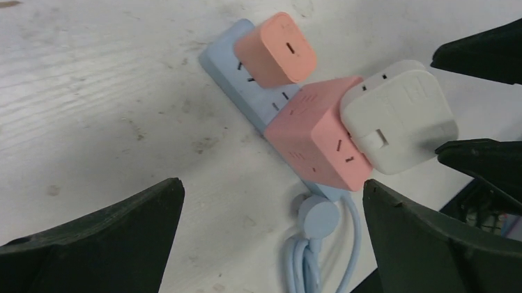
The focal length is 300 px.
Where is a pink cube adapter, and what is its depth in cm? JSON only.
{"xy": [316, 135], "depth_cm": 18.6}
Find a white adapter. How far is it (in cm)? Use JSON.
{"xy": [399, 115], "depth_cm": 17.5}
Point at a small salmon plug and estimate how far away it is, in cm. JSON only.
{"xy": [275, 49], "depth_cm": 18.4}
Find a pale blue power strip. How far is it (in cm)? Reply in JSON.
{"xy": [224, 61], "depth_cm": 21.5}
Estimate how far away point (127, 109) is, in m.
0.205
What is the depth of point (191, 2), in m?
0.221
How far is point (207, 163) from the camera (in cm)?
23.9
